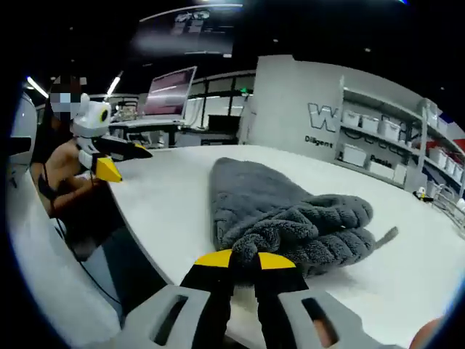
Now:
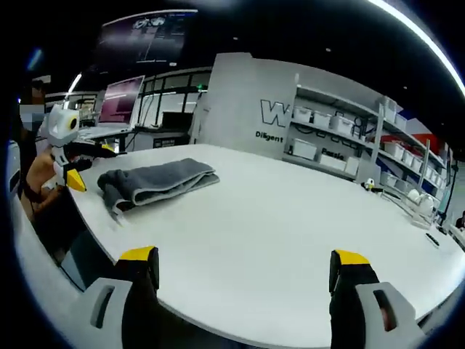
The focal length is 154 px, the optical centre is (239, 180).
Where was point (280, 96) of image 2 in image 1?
[325, 99]
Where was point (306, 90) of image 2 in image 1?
[353, 93]
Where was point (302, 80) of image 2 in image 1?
[348, 82]
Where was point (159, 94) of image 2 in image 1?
[203, 98]
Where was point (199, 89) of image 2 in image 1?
[243, 93]
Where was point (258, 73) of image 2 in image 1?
[303, 75]
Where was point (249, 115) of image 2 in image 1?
[298, 119]
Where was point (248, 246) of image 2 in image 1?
hidden
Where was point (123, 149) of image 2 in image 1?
[173, 144]
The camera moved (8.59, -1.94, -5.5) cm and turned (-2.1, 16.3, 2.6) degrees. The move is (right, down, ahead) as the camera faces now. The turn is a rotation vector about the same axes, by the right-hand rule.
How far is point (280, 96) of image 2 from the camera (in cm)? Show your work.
Same point in image 1: (325, 99)
Lens distortion: too large to triangulate
Depth ~ 253.1 cm
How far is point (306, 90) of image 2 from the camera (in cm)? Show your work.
Same point in image 1: (353, 93)
Lens distortion: too large to triangulate
Depth ~ 192.9 cm
